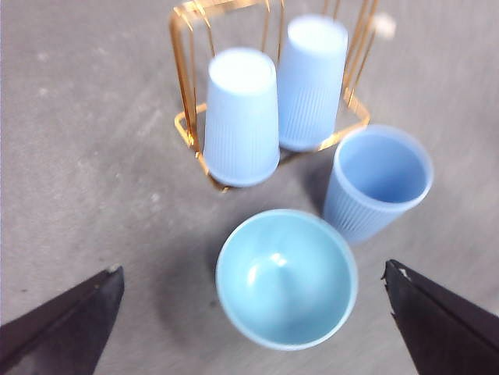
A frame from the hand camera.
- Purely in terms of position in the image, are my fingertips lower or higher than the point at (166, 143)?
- In the image, the fingertips appear lower than the point at (166, 143).
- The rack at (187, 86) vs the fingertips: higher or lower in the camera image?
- The rack at (187, 86) is higher in the camera image.
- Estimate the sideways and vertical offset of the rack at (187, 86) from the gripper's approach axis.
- Move the gripper 6.8 cm left and 4.2 cm up.
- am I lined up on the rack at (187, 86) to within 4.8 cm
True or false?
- False
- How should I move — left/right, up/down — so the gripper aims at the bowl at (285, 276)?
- Shift 2.9 cm right and 13.6 cm down.
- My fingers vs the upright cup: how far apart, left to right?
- From here, 12.5 cm right.
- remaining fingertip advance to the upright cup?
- About 23.6 cm, forward only.
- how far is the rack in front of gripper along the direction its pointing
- About 26.0 cm, forward only.
